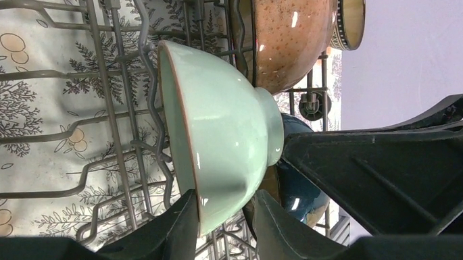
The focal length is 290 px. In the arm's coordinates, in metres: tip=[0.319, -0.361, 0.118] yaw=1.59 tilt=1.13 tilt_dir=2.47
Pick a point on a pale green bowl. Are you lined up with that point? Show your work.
Pale green bowl: pixel (222, 125)
Going straight down, the gripper lands at: (228, 192)
Offset right in the picture ≈ -0.012 m
Offset up in the picture ≈ 0.034 m
Picture right, in the arm's axes = (cos(yaw), sin(yaw)) = (cos(1.59), sin(1.59)) = (-0.019, 1.000)
Picture up, in the arm's axes = (-sin(yaw), cos(yaw)) = (-1.000, -0.019)
Move = offset right · picture right + offset up · picture up = -0.012 · (-0.019, 1.000) + 0.034 · (-1.000, -0.019) = (-0.034, -0.013) m
New position = tip + move = (0.319, -0.361) + (-0.034, -0.013) = (0.285, -0.374) m
Length of the move = √((-0.034)² + (-0.013)²) = 0.036 m
Lined up (within 0.02 m)? 0.036 ≥ 0.02, so no
